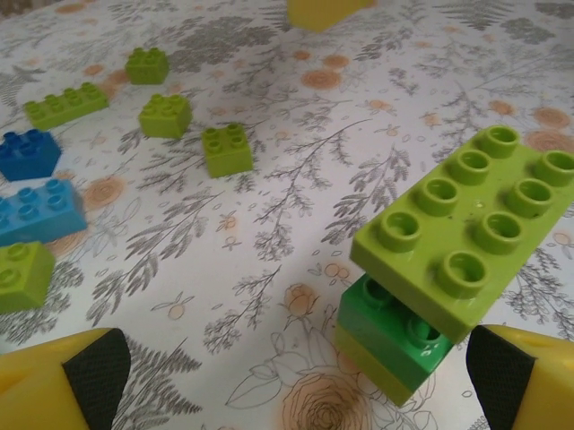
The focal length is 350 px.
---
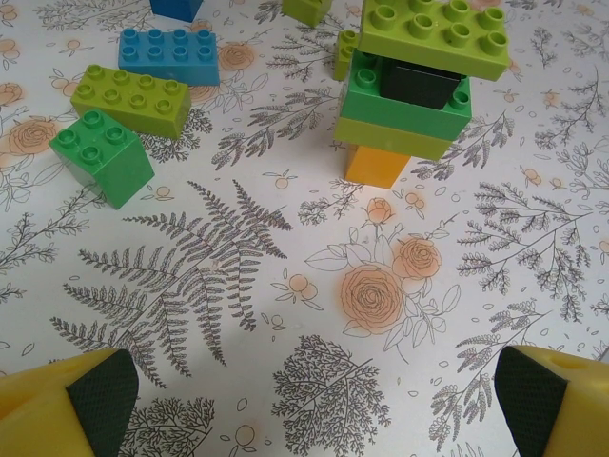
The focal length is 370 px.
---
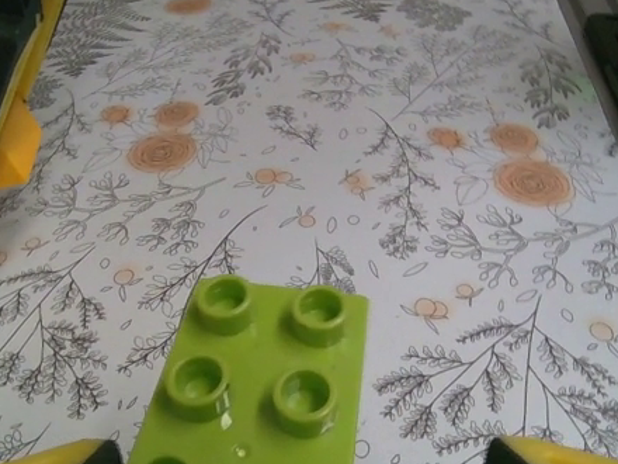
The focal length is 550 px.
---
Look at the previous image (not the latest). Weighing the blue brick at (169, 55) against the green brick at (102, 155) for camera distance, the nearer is the green brick.
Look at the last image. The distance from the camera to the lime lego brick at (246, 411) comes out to 0.082 m.
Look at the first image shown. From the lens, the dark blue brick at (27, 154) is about 0.251 m away.
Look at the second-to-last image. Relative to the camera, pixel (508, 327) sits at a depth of 0.222 m.
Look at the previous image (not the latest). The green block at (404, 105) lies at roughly 0.180 m from the camera.
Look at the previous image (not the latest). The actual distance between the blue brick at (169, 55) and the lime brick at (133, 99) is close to 0.044 m.
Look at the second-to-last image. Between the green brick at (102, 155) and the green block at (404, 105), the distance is 0.154 m.
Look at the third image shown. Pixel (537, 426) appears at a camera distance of 0.189 m.
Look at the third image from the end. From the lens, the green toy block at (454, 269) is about 0.075 m away.
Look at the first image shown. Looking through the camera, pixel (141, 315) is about 0.183 m away.
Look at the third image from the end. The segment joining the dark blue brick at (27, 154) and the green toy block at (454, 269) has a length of 0.292 m.
